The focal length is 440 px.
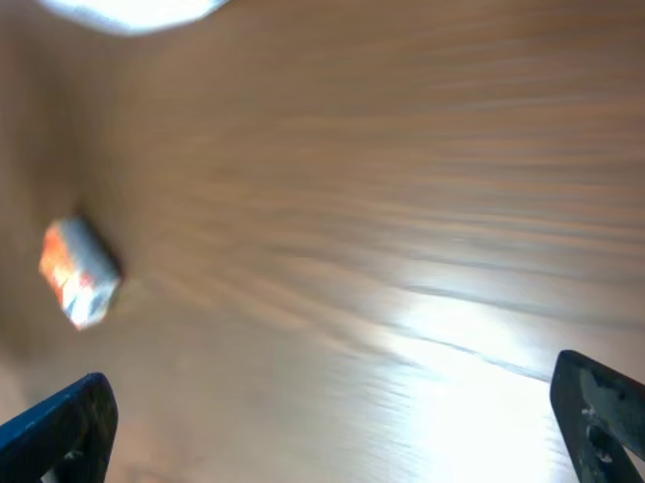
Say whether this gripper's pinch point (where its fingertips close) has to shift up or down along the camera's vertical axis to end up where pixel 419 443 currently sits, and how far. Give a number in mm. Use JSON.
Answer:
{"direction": "down", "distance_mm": 72}

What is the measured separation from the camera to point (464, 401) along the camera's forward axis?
210mm

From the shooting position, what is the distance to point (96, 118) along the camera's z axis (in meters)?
0.323

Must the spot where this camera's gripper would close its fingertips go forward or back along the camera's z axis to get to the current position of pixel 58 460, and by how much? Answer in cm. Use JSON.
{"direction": "back", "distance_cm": 1.9}

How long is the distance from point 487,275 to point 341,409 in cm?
12.1

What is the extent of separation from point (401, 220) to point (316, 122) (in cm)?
6.5

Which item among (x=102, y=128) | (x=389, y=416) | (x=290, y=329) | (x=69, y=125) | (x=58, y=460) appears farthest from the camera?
(x=69, y=125)

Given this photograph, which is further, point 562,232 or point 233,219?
point 233,219

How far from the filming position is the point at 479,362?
0.201 m

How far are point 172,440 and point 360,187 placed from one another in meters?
0.292

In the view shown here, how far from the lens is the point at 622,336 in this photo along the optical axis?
0.546ft

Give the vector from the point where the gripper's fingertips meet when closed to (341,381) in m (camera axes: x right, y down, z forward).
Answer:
(0.012, 0.046, 0.154)

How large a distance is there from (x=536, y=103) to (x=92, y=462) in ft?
0.582

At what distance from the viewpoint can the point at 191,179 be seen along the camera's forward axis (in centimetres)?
28.0

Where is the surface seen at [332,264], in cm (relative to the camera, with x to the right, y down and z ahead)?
(0.5, 1.3, 23.4)

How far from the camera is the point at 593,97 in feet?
0.506

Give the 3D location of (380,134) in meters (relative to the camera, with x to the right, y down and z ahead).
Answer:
(0.027, -0.049, 0.201)

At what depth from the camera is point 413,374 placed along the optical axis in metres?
0.222

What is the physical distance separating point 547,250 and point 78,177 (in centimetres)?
34.8

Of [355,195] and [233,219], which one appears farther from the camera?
[233,219]

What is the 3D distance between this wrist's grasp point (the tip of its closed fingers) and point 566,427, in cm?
5.1

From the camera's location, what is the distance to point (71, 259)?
33.9 cm

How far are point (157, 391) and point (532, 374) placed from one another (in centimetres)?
29.8

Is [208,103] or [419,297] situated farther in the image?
[208,103]

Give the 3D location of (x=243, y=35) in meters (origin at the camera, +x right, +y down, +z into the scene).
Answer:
(-0.042, -0.110, 0.231)

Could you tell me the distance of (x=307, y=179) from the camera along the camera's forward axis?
0.230 meters

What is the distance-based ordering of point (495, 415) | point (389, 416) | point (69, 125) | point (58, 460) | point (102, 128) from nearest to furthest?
point (58, 460)
point (495, 415)
point (389, 416)
point (102, 128)
point (69, 125)
